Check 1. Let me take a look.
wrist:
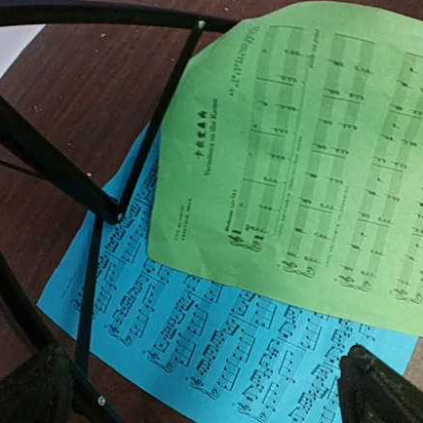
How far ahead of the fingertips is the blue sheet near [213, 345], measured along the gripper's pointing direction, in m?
0.10
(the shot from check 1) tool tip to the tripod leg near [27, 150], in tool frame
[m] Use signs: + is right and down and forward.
[-0.10, -0.05, 0.09]
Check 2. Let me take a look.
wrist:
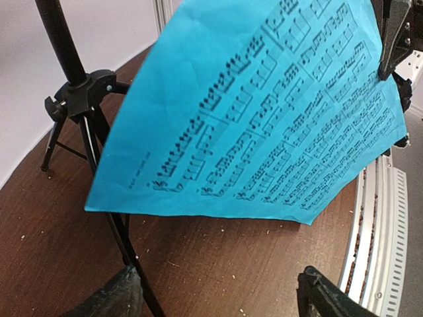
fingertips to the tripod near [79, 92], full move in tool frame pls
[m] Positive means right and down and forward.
[-0.13, -0.08, 0.11]
